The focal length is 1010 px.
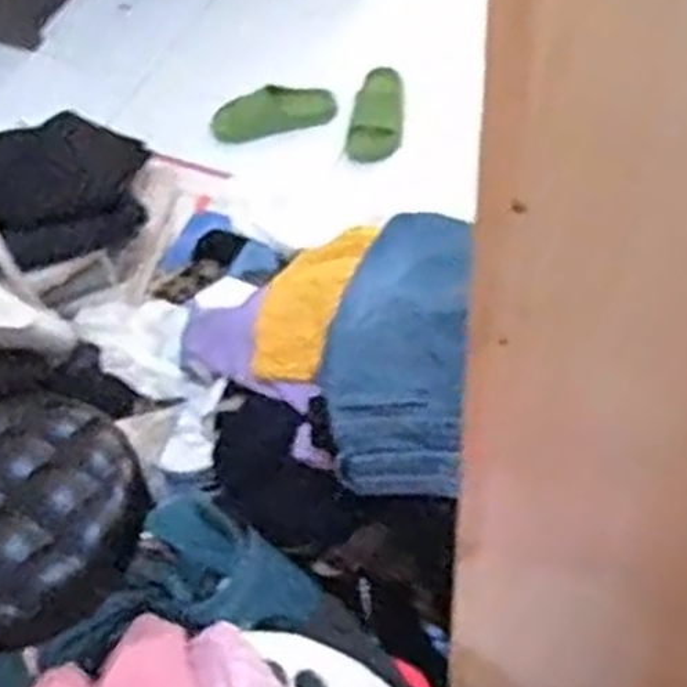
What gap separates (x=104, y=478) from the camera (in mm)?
1178

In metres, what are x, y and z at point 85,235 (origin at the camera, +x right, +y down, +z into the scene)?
(-0.432, -0.182, 1.659)

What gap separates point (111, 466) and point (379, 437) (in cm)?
32.2

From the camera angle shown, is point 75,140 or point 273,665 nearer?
point 273,665

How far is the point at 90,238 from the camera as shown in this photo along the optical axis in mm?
1655

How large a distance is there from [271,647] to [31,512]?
1.185 feet

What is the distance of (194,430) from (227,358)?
11.6cm

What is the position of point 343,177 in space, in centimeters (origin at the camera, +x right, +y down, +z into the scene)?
(-0.2, -32.0, 190.9)

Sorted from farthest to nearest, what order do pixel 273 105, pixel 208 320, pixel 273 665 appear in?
pixel 273 105 > pixel 208 320 > pixel 273 665

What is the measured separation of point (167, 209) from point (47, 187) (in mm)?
210

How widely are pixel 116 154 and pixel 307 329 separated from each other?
64.0 centimetres

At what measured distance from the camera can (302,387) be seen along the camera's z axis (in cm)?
127.3

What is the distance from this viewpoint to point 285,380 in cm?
128.3

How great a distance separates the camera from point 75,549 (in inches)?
45.61

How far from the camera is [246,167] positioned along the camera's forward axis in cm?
190.5

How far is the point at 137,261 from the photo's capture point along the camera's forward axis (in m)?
1.701

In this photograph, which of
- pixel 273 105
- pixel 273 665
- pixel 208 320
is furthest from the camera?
pixel 273 105

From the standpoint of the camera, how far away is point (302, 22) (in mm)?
2063

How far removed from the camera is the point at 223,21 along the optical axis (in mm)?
2094

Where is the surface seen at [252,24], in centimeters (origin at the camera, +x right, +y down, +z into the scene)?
(-19.4, -67.1, 206.5)

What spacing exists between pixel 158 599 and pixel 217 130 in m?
0.932

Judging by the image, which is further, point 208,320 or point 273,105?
point 273,105
